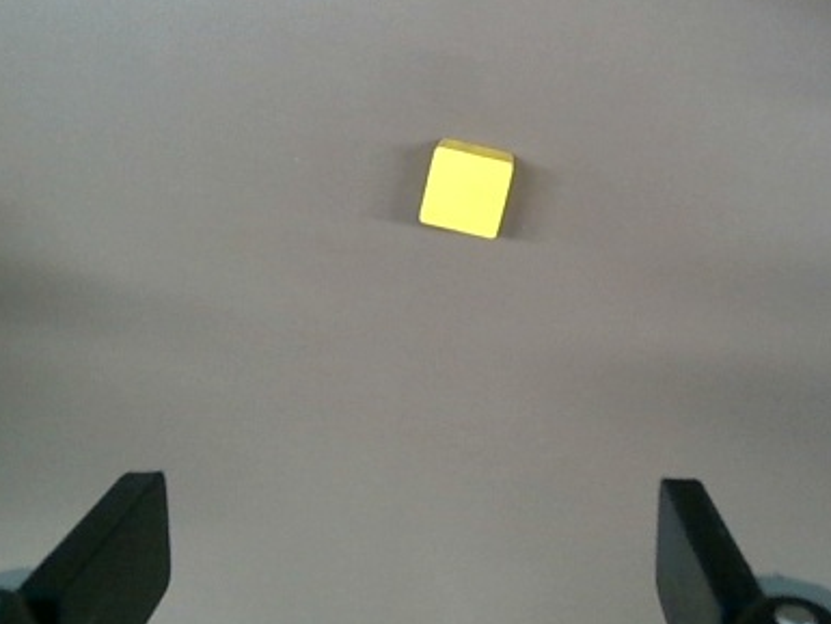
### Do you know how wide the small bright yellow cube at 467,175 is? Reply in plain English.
The small bright yellow cube at 467,175 is approximately 4.9 centimetres in width.

